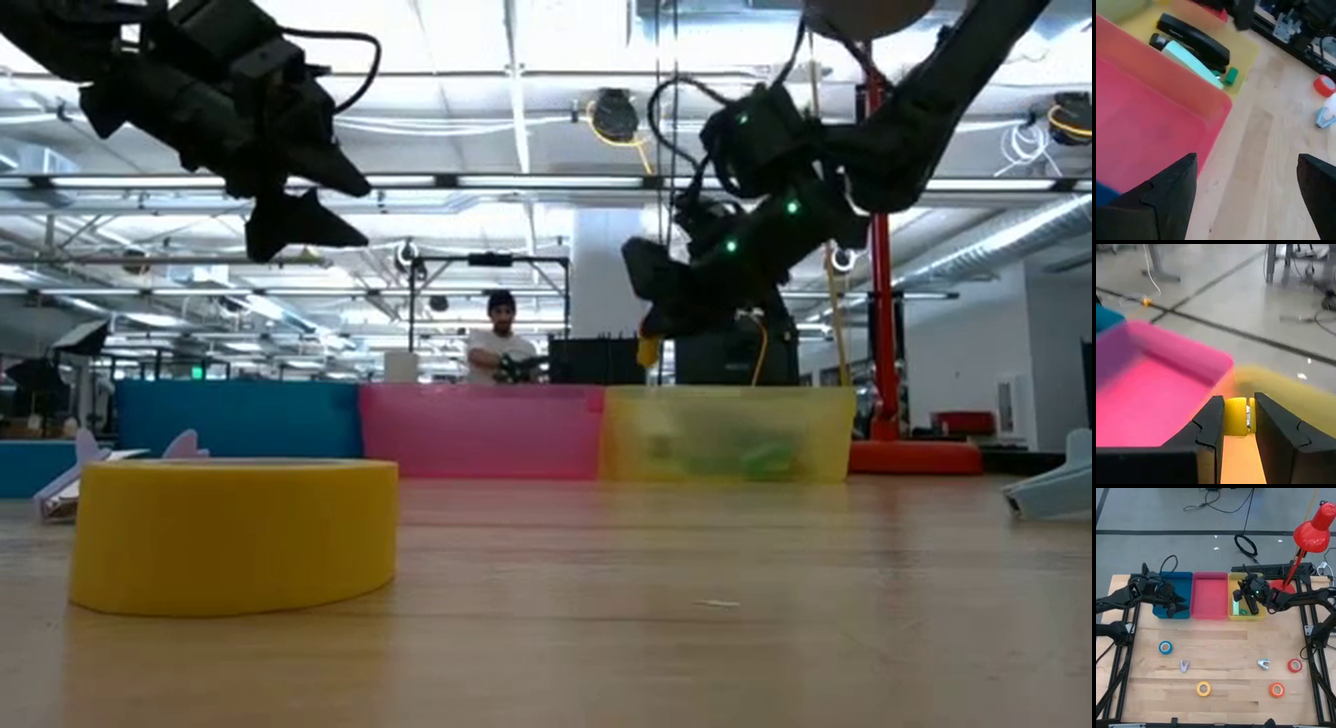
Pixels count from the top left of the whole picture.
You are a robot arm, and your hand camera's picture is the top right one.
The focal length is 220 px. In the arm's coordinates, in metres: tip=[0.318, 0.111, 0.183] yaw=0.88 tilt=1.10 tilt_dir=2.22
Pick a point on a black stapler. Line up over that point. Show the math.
Black stapler: pixel (1193, 38)
Where the gripper would land: (1165, 239)
Offset right in the image ≈ -0.020 m (measured parallel to the ground, though from here the point appears right of the landing spot)
Offset up in the image ≈ 0.309 m
Image right, in the arm's axes = (cos(yaw), sin(yaw)) = (cos(0.88), sin(0.88)) = (0.637, 0.771)
Image up, in the arm's axes = (-sin(yaw), cos(yaw)) = (-0.771, 0.637)
Move = offset right · image right + offset up · image up = -0.020 · (0.637, 0.771) + 0.309 · (-0.771, 0.637) = (-0.251, 0.181) m
New position = tip + move = (0.318, 0.111) + (-0.251, 0.181) = (0.067, 0.292) m
Length of the move = √((-0.251)² + 0.181²) = 0.309 m
Already lined up (within 0.02 m)? 0.309 ≥ 0.02, so no
